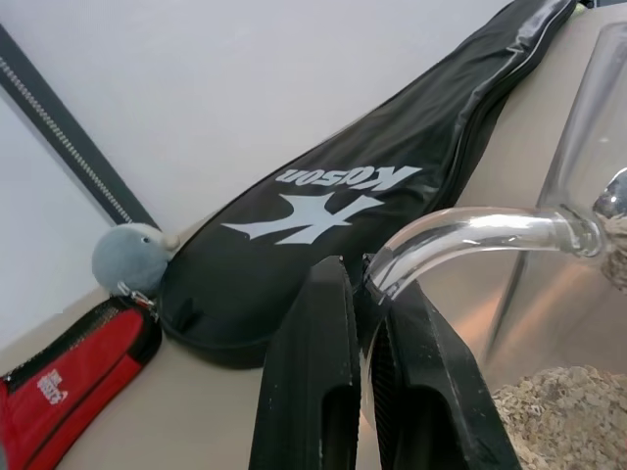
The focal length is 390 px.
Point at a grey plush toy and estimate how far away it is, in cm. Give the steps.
Pixel: (131, 257)
Edge pixels: (113, 294), (146, 225)
Apparent size = sqrt((146 - 113)^2 + (294 - 225)^2) = 76 px
Physical size: about 6.7 cm
Depth = focal length * physical size / apparent size = 390 * 6.7 / 76 = 34.4 cm
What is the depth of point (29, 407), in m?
0.271
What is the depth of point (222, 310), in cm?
26.1
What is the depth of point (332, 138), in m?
0.431
